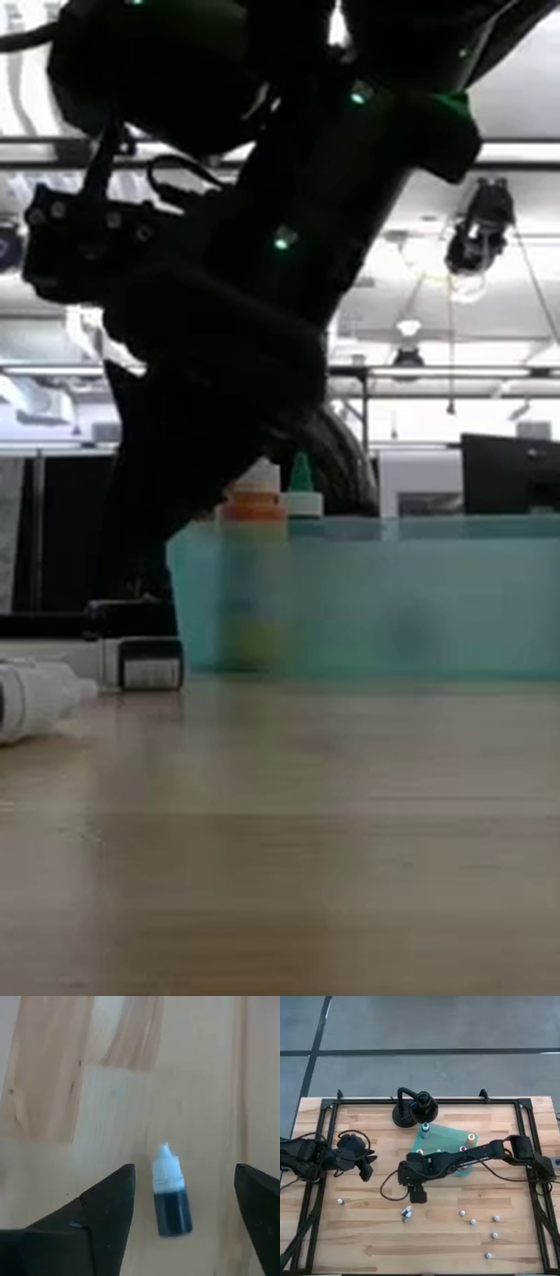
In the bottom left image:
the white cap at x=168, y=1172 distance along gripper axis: 2.0 cm
